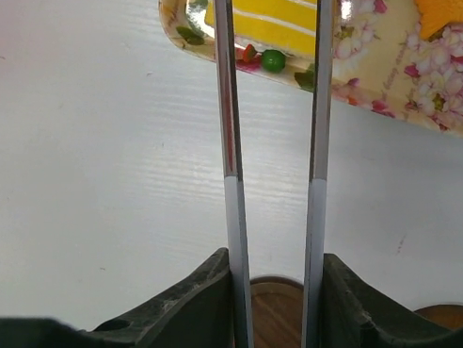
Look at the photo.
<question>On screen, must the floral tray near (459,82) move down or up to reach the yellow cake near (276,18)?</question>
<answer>up</answer>
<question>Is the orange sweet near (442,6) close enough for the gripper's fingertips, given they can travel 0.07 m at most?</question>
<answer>Nope</answer>
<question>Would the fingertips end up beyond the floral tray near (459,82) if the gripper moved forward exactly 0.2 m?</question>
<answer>Yep</answer>
